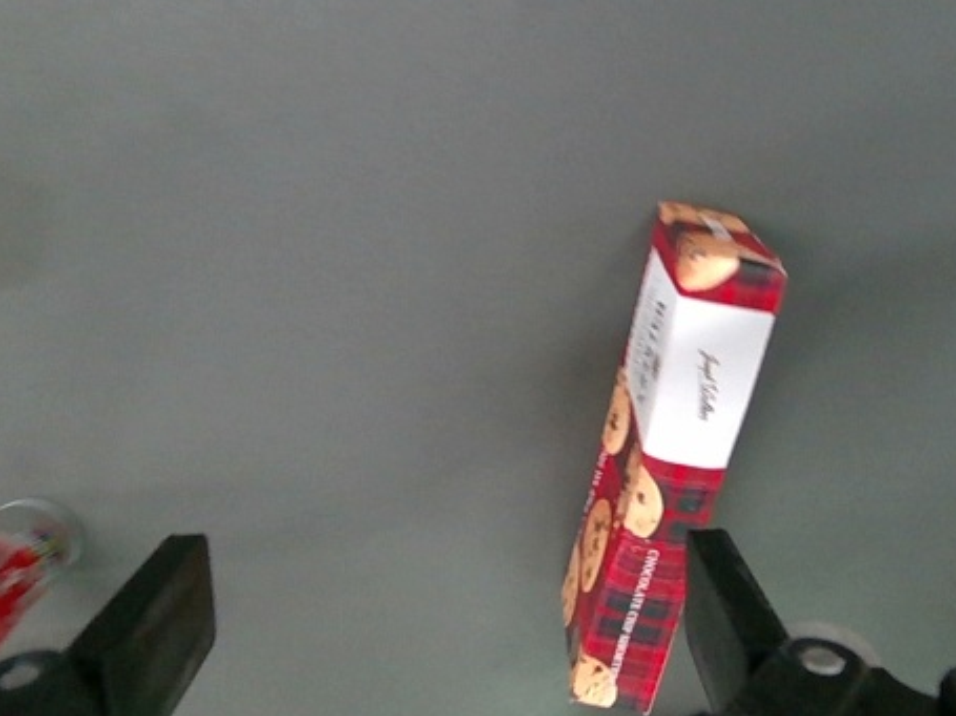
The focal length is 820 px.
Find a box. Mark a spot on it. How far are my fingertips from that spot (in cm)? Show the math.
Where the fingertips would meet: pixel (441, 534), depth ≈ 16.3 cm
Box: pixel (673, 452), depth ≈ 35.5 cm
Forward = object depth - fingertip depth = 35.5 - 16.3 = 19.2 cm
Right of the fingertips ≈ 8.7 cm
Down from the fingertips ≈ 2.6 cm
Distance = sqrt(forward^2 + right^2 + down^2) = sqrt(19.2^2 + 8.7^2 + 2.6^2) = 21.2 cm
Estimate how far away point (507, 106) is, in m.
0.397
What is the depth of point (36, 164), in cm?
41.4
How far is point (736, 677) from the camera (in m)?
0.113
